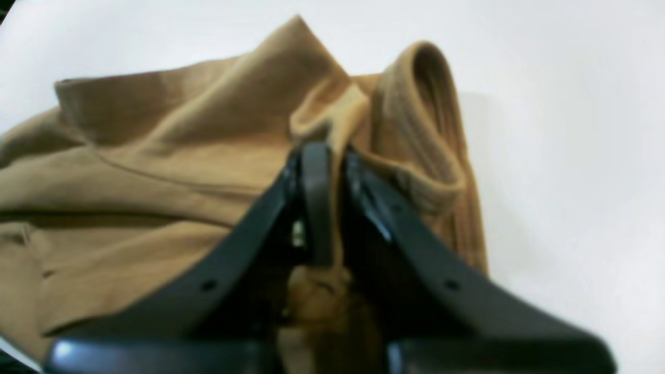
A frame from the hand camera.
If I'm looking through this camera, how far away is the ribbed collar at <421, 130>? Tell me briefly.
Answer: About 10.8 centimetres.
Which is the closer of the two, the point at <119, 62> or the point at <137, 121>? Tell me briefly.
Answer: The point at <137, 121> is closer.
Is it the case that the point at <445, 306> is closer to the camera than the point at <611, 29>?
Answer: Yep
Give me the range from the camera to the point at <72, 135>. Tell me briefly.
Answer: It's about 17.9 centimetres away.
